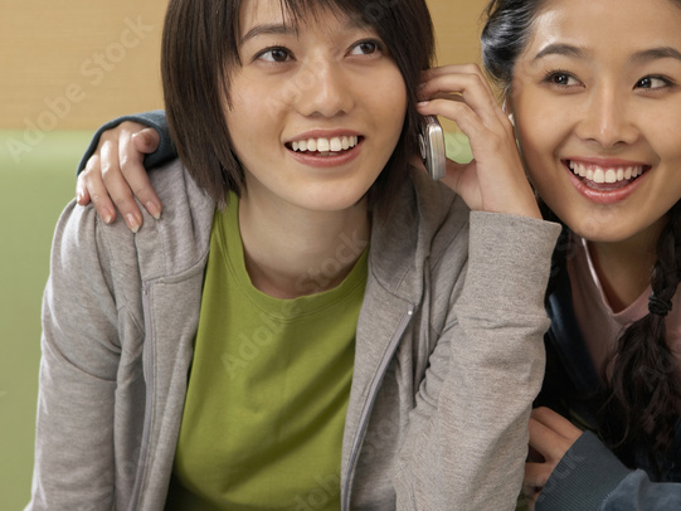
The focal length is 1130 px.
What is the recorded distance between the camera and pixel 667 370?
1.26 metres

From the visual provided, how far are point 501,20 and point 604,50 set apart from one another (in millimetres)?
165

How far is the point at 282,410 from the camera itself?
1269 millimetres

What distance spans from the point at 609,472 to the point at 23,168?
967mm

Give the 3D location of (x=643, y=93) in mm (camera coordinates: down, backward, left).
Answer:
(-173, -1199, -323)

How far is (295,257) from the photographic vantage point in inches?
50.1

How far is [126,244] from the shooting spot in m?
1.23

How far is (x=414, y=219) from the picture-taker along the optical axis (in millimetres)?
1268

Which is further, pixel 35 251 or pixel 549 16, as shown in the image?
pixel 35 251

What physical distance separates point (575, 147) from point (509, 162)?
0.10 meters

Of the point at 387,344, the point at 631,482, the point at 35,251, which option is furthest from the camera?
the point at 35,251

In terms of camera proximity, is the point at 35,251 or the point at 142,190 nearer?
the point at 142,190

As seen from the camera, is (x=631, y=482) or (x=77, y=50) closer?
(x=631, y=482)

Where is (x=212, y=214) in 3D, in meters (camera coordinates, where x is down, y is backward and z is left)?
(-0.05, -1.27, 0.14)

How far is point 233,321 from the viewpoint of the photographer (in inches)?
50.1

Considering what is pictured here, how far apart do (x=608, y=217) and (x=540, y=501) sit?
328mm

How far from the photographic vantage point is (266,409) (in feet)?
4.16

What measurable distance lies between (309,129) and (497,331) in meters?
0.27

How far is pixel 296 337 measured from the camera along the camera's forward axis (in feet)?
4.16

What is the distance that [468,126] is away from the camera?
3.83 ft

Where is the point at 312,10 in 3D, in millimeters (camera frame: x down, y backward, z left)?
(-237, -1113, 26)

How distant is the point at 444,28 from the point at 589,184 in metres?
0.53

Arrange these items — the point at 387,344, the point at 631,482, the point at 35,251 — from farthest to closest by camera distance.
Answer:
the point at 35,251 → the point at 387,344 → the point at 631,482
